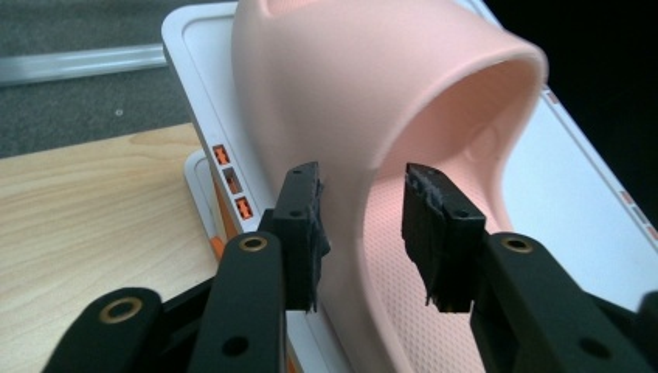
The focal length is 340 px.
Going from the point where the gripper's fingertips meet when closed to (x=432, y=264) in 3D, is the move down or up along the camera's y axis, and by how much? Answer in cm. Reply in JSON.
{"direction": "down", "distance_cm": 1.8}

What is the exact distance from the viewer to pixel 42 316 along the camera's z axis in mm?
243

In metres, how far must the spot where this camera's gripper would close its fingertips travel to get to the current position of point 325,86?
0.04

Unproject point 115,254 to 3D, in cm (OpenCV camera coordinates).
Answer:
(-17.4, 5.5, 27.2)

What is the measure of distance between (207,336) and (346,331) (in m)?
0.09

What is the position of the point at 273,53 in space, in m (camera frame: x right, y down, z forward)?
(-0.023, -0.056, 0.143)

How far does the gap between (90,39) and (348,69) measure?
4.145 feet

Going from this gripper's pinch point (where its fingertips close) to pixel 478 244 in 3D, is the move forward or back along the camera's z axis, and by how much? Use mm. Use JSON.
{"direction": "back", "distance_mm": 35}

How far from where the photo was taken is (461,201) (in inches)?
3.21

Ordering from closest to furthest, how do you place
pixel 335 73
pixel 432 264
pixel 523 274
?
pixel 523 274, pixel 432 264, pixel 335 73

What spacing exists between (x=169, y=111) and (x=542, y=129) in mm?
1047

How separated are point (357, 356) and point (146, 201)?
245 mm

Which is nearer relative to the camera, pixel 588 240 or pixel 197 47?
pixel 197 47

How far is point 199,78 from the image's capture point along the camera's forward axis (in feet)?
0.53

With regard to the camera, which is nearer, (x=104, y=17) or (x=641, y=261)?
(x=641, y=261)

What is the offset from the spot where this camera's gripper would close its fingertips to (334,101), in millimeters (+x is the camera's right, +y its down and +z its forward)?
(-8, -32, 9)

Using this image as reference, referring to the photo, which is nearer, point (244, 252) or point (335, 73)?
point (244, 252)

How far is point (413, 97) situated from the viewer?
0.09m

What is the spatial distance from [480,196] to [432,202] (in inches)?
3.60

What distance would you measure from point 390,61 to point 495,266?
7.8cm

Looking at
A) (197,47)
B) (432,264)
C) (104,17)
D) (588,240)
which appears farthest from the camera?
(104,17)

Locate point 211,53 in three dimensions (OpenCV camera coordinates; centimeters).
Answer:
(-6.0, -6.8, 17.1)

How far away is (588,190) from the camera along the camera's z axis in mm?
220

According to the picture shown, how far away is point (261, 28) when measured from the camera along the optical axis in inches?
5.69

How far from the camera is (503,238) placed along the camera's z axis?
7.3 centimetres

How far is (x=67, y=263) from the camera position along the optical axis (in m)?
0.26

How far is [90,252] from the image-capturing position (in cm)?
26.7
